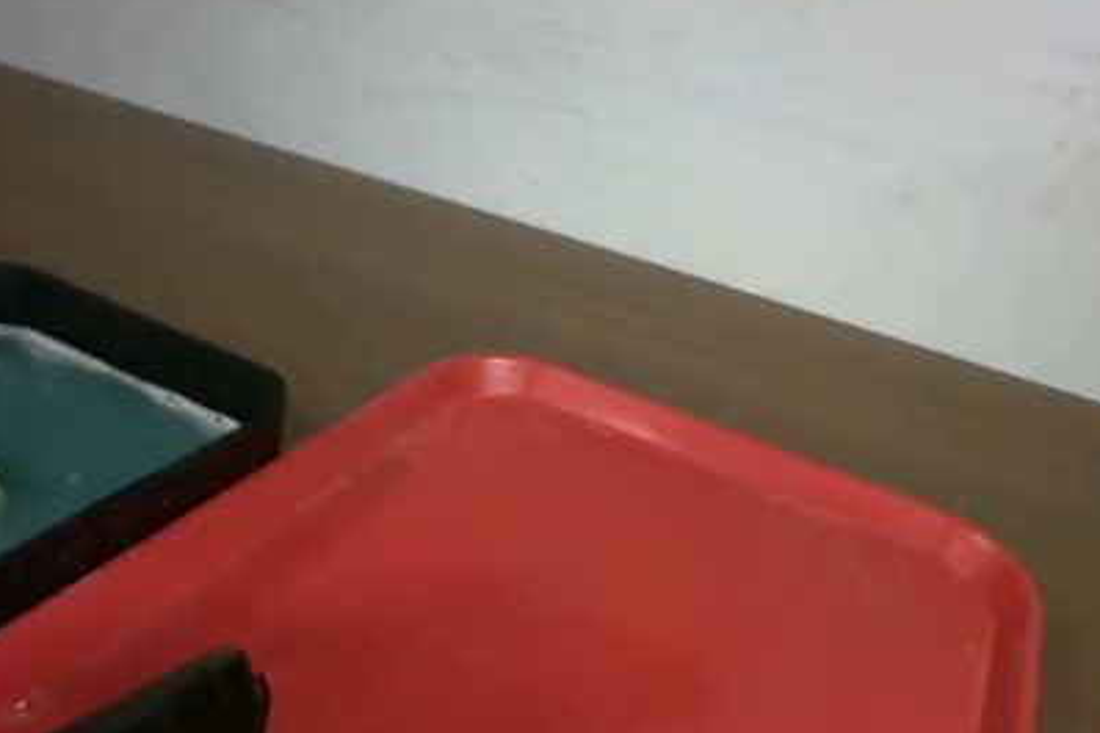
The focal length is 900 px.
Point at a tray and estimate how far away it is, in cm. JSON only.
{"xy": [634, 651], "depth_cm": 33.1}
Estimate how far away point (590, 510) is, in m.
0.397
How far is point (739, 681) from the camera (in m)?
0.326
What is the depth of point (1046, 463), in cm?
51.3
